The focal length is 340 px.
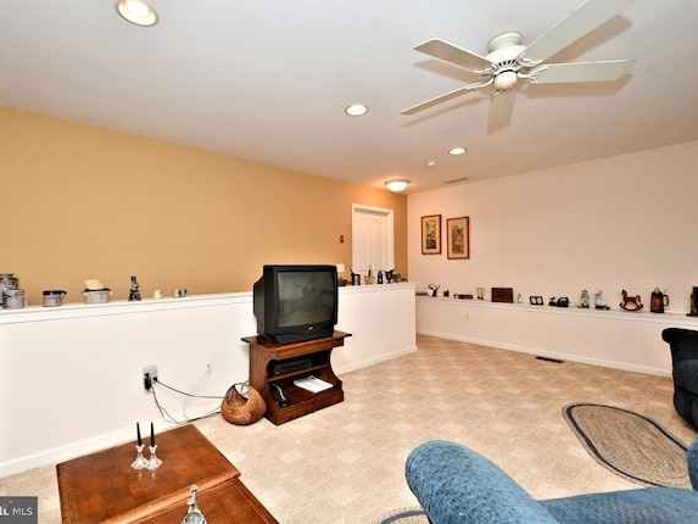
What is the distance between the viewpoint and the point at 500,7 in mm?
1636

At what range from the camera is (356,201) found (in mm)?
5199

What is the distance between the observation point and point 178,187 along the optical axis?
340cm

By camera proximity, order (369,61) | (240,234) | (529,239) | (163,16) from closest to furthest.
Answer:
1. (163,16)
2. (369,61)
3. (240,234)
4. (529,239)

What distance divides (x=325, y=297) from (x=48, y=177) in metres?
2.49

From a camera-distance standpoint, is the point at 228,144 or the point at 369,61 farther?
the point at 228,144

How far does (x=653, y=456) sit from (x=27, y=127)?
16.5 ft

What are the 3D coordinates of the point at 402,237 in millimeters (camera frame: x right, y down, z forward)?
(956, -451, 6116)

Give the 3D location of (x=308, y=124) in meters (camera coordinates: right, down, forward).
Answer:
(-0.36, -1.20, 2.96)

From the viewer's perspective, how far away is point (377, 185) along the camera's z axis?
5347 millimetres

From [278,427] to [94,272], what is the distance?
2091 millimetres

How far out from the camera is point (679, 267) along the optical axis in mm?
3730

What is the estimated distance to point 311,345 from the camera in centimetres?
283

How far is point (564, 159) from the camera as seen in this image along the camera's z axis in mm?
4151

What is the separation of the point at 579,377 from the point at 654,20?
322cm

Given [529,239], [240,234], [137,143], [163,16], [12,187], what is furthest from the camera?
[529,239]

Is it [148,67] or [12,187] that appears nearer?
[148,67]

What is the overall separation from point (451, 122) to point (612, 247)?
109 inches

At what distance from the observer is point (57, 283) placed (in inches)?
109

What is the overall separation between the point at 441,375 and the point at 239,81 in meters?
3.33

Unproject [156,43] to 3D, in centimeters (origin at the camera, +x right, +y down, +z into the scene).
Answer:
(-106, -120, 184)

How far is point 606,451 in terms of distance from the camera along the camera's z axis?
7.19ft

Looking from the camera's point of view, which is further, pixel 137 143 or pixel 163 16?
pixel 137 143
